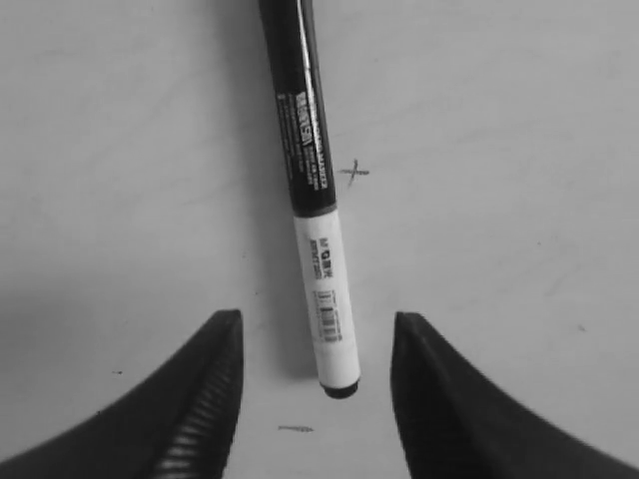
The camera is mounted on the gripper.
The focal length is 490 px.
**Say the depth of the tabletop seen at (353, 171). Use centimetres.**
16.5 centimetres

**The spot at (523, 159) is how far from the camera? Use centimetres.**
16.7 centimetres

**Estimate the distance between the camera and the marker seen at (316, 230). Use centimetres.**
15.4 centimetres

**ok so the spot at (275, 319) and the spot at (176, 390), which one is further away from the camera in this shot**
the spot at (275, 319)

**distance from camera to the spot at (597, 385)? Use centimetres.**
19.3 centimetres

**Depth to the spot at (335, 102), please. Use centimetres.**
16.0 centimetres

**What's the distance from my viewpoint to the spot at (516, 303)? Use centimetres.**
18.1 centimetres

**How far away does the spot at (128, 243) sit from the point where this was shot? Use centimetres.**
17.2 centimetres

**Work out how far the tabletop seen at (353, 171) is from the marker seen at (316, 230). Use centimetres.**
2.6 centimetres

